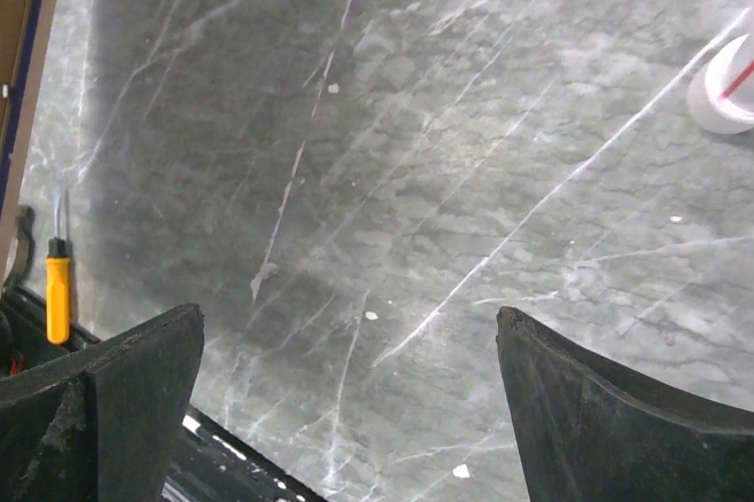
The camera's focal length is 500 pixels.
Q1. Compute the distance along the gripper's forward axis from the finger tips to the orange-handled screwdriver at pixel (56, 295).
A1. 16 cm

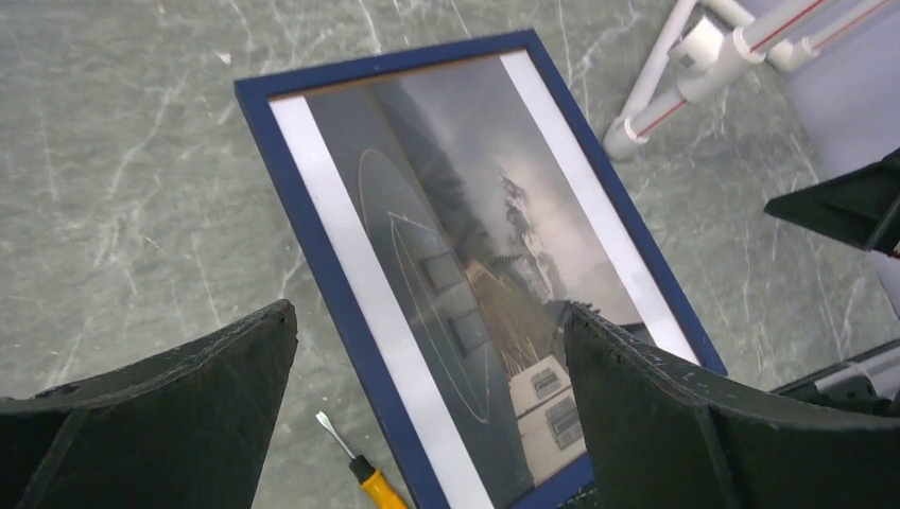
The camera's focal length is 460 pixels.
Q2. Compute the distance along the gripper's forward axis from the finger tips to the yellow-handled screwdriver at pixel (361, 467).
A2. 1 cm

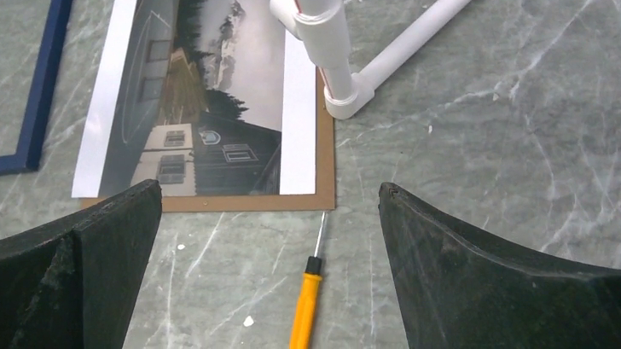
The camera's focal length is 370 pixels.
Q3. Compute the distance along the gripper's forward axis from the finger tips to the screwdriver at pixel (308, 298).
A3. 3 cm

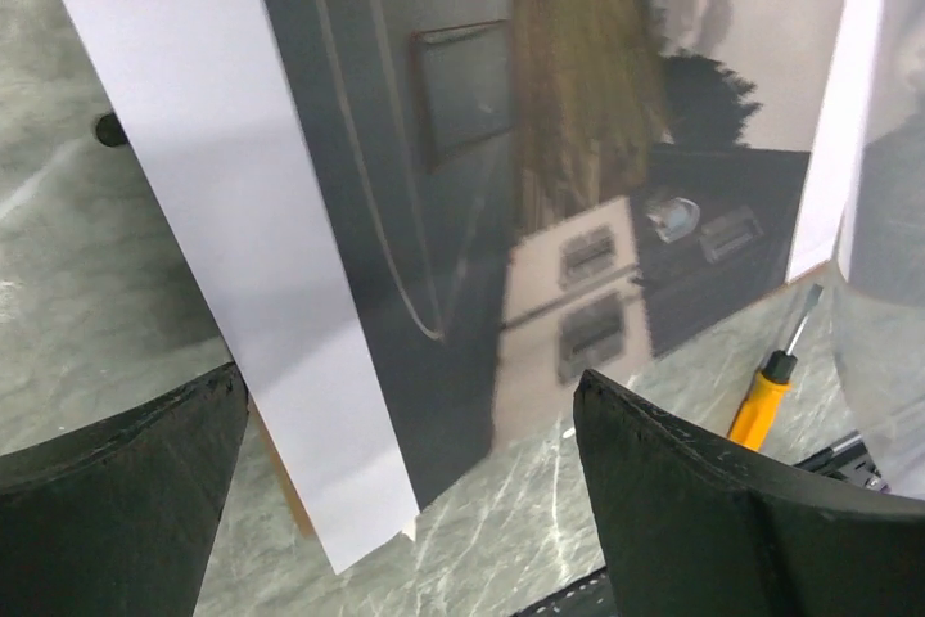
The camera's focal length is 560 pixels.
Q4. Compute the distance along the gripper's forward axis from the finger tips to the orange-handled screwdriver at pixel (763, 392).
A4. 9 cm

